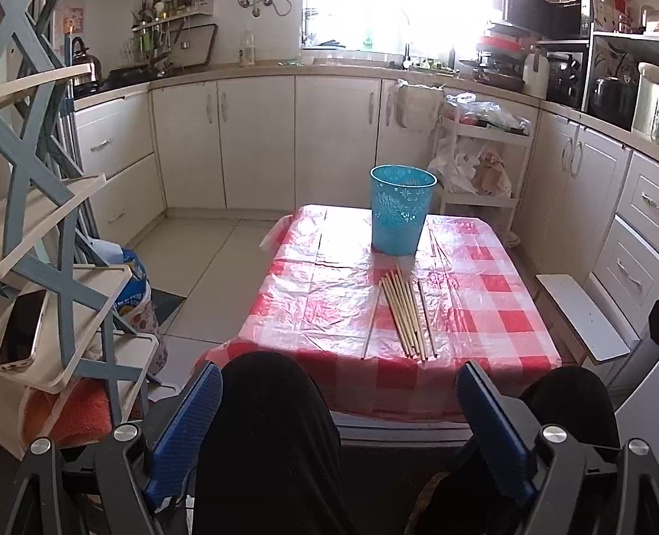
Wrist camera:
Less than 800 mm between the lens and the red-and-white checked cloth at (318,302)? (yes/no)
Yes
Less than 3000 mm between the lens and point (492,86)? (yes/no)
Yes
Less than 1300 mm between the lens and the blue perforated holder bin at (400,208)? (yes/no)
Yes
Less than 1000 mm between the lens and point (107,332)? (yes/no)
Yes
